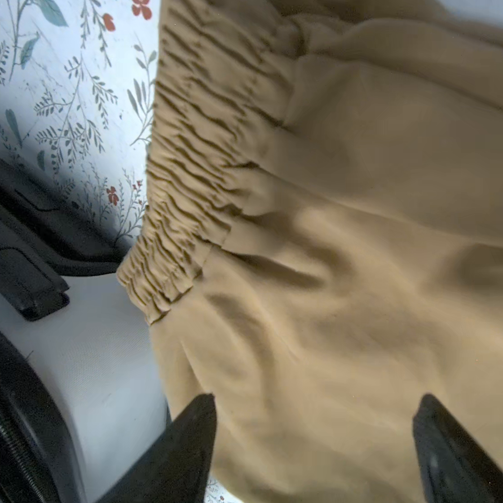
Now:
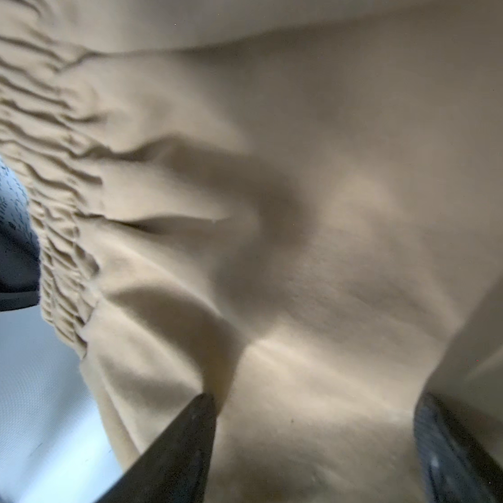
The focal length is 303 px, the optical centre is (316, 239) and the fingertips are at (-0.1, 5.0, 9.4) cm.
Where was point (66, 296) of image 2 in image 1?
[154, 274]
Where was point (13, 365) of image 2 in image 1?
[92, 322]
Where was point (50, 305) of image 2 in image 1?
[133, 274]
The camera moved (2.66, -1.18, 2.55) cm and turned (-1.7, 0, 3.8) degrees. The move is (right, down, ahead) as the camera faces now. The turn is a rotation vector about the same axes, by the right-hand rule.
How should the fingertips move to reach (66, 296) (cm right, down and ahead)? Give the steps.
Same point in image 1: (154, 274)
Lens distortion: small
Without the rotation = (154, 274) rotated by (1.7, 0, -3.8) degrees = (157, 276)
Disparity in x = 157 − 66 = 91 px
Pixels from centre = 157 − 316 = -159 px
Depth = (focal length × move right − pixels from centre × move ahead) / disparity = (303 × 2.66 − (-159) × 2.55) / 91 = (805.98 − (-405.45)) / 91 = 1211.43 / 91 = 13.3 cm
Right of the camera ≈ -11.0 cm
Down from the camera ≈ 2.3 cm
From the fingertips = (right, down, depth) − fingertips = (-11.0, 2.3, 13.3) − (-0.1, 5.0, 9.4) = (-10.9, -2.7, 3.9) cm
Is that point where the fingertips would close? no
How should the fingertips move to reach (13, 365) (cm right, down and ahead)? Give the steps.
Same point in image 1: (92, 322)
Lens distortion: small
Without the rotation = (92, 322) rotated by (1.7, 0, -3.8) degrees = (100, 327)
Disparity in x = 100 − 13 = 87 px
Pixels from centre = 100 − 316 = -216 px
Depth = (focal length × move right − pixels from centre × move ahead) / disparity = (303 × 2.66 − (-216) × 2.55) / 87 = (805.98 − (-550.8)) / 87 = 1356.78 / 87 = 15.6 cm
Right of the camera ≈ -15.7 cm
Down from the camera ≈ 6.1 cm
From the fingertips = (right, down, depth) − fingertips = (-15.7, 6.1, 15.6) − (-0.1, 5.0, 9.4) = (-15.6, 1.1, 6.2) cm
Is that point where the fingertips would close? no
